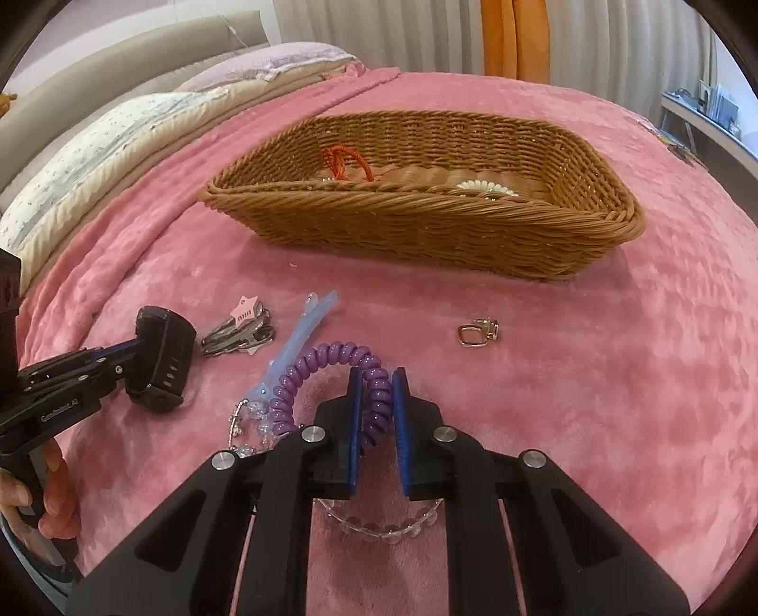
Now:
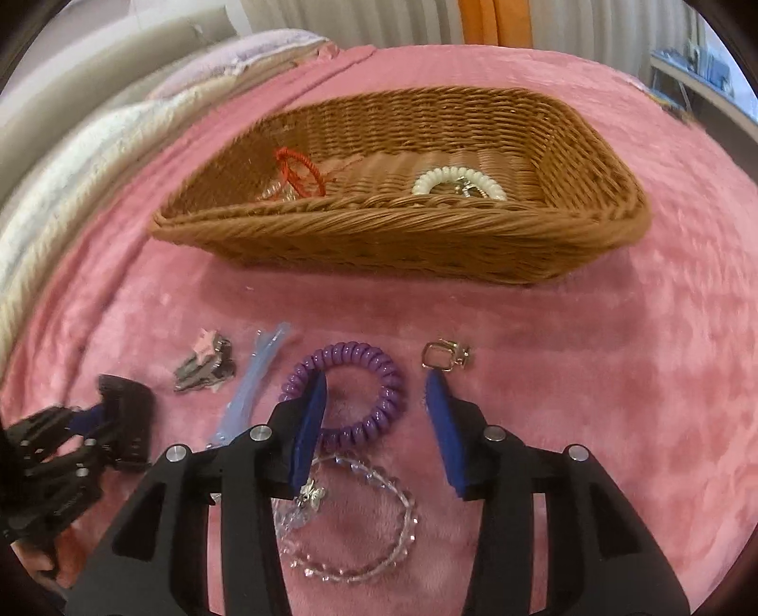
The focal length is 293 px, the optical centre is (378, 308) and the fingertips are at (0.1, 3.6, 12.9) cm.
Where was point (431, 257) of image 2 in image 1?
[468, 247]
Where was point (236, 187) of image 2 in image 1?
[280, 177]
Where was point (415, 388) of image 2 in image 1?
[452, 355]
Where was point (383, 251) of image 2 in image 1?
[426, 240]
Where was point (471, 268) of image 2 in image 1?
[499, 261]
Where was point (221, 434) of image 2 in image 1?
[260, 389]
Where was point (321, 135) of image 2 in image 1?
[361, 143]
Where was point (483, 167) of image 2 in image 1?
[506, 186]
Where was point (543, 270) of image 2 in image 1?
[559, 263]
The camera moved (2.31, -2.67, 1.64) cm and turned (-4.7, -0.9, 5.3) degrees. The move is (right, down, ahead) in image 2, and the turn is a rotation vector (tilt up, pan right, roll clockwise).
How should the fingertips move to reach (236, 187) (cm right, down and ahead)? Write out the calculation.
Same point in image 1: (280, 177)
Lens distortion: too large to triangulate
Estimated depth ≈ 21.5 cm
Right of the camera ≈ -12.2 cm
Down from the camera ≈ -10.4 cm
From the fingertips = (right, down, depth) - fingertips = (-12.2, -10.4, 21.5) - (0.1, 3.6, 12.9) = (-12.3, -14.0, 8.6) cm
Between the fingers? no
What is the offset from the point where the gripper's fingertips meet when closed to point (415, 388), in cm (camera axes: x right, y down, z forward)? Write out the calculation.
Same point in image 1: (452, 355)
Lens distortion: small
Corrected for the turn = (452, 355) rotated by (4.7, 0.9, -5.3) degrees = (459, 324)
Disparity in y = 324 - 388 = -64 px
Pixels from centre = 324 - 308 = 16 px
Depth = (focal length · move down - pixels from centre · move ahead) / disparity = (293 · (-2.67) - 16 · 1.64) / (-64) = (-782.31 - 26.24) / (-64) = -808.55 / (-64) = 12.6 cm
Right of the camera ≈ 1.7 cm
Down from the camera ≈ 3.6 cm
From the fingertips = (right, down, depth) - fingertips = (1.7, 3.6, 12.6) - (0.1, 3.6, 12.9) = (1.6, 0.0, -0.3) cm
Between the fingers? yes
